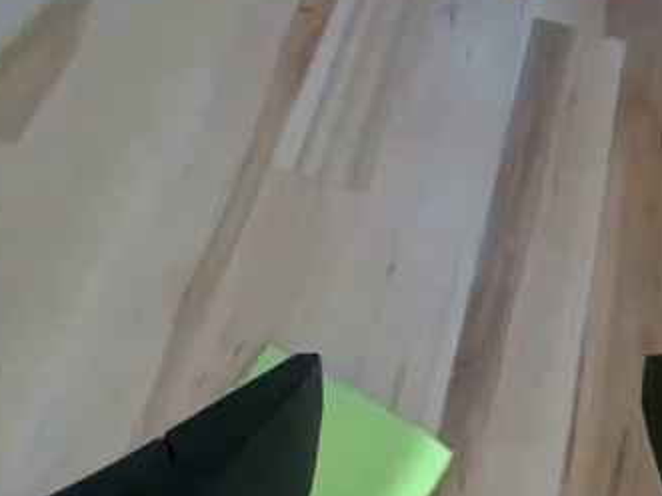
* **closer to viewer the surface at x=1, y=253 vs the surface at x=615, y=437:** The surface at x=615, y=437.
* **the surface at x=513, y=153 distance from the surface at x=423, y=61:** 6 centimeters.
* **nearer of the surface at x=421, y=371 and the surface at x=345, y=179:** The surface at x=421, y=371.
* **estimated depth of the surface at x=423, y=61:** 29 centimeters.
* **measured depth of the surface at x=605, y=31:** 29 centimeters.
